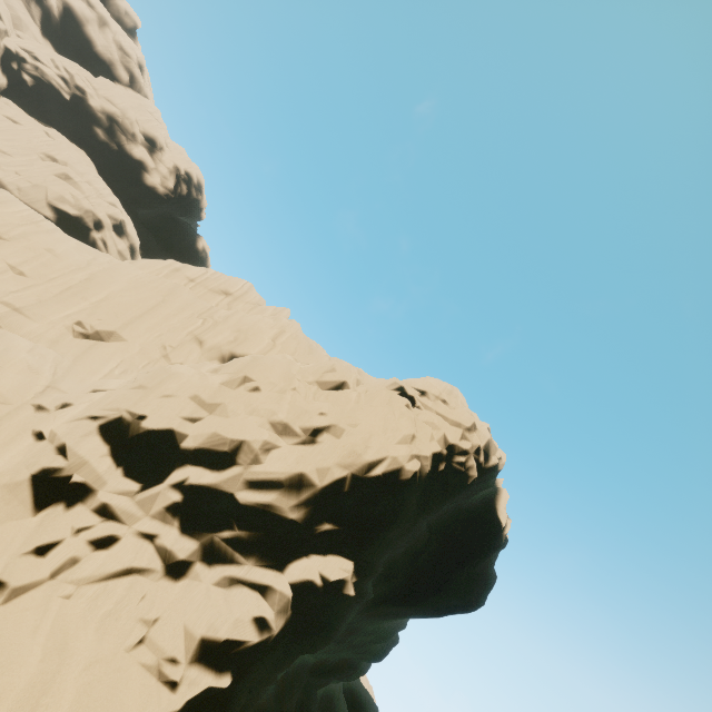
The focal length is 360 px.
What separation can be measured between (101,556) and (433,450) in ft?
39.5

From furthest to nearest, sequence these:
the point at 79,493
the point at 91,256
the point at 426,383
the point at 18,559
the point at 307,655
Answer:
the point at 91,256 → the point at 307,655 → the point at 426,383 → the point at 79,493 → the point at 18,559

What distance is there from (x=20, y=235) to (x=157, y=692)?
2333 centimetres

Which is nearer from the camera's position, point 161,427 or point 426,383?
point 161,427

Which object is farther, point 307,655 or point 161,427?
point 307,655

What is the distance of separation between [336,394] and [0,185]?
6278cm

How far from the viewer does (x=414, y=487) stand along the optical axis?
13508 mm

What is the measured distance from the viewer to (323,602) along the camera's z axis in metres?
11.7

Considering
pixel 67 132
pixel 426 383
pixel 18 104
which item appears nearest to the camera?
pixel 426 383

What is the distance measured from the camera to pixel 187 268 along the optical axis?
32.2 meters

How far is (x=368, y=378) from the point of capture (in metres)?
19.8

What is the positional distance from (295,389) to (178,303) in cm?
1552

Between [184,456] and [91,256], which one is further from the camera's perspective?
[91,256]

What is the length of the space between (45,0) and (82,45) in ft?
24.1

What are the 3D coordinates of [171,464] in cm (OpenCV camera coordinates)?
(-645, 380, 1247)

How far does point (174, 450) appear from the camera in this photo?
12.6m

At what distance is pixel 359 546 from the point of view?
1236cm

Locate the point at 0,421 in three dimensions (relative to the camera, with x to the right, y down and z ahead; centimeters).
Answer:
(-1158, 212, 1160)

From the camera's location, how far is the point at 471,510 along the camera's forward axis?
21.0 metres

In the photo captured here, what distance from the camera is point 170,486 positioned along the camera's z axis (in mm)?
12062

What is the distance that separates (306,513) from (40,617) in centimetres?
727

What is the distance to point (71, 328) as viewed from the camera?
1881 centimetres

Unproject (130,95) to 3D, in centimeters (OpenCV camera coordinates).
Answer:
(-4908, -5684, 7756)
